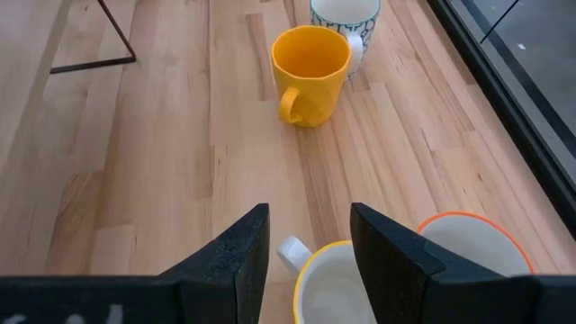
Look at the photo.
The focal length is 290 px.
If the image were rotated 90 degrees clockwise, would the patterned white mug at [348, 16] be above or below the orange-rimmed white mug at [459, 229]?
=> above
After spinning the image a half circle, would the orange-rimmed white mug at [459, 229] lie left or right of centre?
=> left
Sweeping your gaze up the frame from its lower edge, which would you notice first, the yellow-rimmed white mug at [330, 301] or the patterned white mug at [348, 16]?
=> the yellow-rimmed white mug
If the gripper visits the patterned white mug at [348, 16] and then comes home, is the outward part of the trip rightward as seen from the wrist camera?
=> yes
